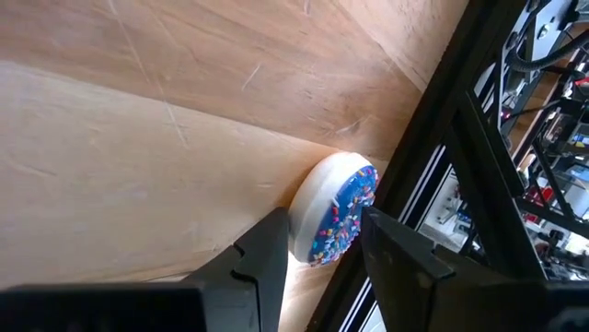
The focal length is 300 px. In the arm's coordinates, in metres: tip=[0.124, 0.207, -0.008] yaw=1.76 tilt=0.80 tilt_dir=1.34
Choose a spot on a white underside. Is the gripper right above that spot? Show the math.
White underside: at (303, 214)
Where the gripper would land: (327, 218)
Offset right in the image ≈ -0.007 m
Offset up in the image ≈ 0.002 m
Image right, in the arm's axes = (cos(yaw), sin(yaw)) = (cos(1.76), sin(1.76)) = (-0.188, 0.982)
Image up, in the arm's axes = (-sin(yaw), cos(yaw)) = (-0.982, -0.188)
Move = offset right × image right + offset up × image up = -0.007 × (-0.188, 0.982) + 0.002 × (-0.982, -0.188) = (-0.001, -0.007) m
New position = tip + move = (0.124, 0.207) + (-0.001, -0.007) = (0.123, 0.200) m
Distance to move = √((-0.001)² + (-0.007)²) = 0.007 m
Lined up (within 0.02 m)? 0.007 < 0.02, so yes
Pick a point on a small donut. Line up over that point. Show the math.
Small donut: at (333, 197)
Where the gripper would land: (327, 218)
Offset right in the image ≈ 0.004 m
Offset up in the image ≈ 0.006 m
Image right, in the arm's axes = (cos(yaw), sin(yaw)) = (cos(1.76), sin(1.76)) = (-0.188, 0.982)
Image up, in the arm's axes = (-sin(yaw), cos(yaw)) = (-0.982, -0.188)
Move = offset right × image right + offset up × image up = 0.004 × (-0.188, 0.982) + 0.006 × (-0.982, -0.188) = (-0.007, 0.003) m
New position = tip + move = (0.124, 0.207) + (-0.007, 0.003) = (0.117, 0.210) m
Distance to move = √((-0.007)² + 0.003²) = 0.008 m
Already lined up (within 0.02 m)? 0.008 < 0.02, so yes
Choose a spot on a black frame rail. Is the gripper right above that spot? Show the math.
Black frame rail: at (433, 185)
Where the gripper would land: (327, 218)
Offset right in the image ≈ 0.096 m
Offset up in the image ≈ -0.040 m, ignoring height (the point only appears above the landing spot because of the viewpoint)
Image right, in the arm's axes = (cos(yaw), sin(yaw)) = (cos(1.76), sin(1.76)) = (-0.188, 0.982)
Image up, in the arm's axes = (-sin(yaw), cos(yaw)) = (-0.982, -0.188)
Move = offset right × image right + offset up × image up = 0.096 × (-0.188, 0.982) + (-0.040) × (-0.982, -0.188) = (0.021, 0.102) m
New position = tip + move = (0.124, 0.207) + (0.021, 0.102) = (0.145, 0.309) m
Distance to move = √(0.021² + 0.102²) = 0.104 m
Lined up (within 0.02 m)? 0.104 ≥ 0.02, so no
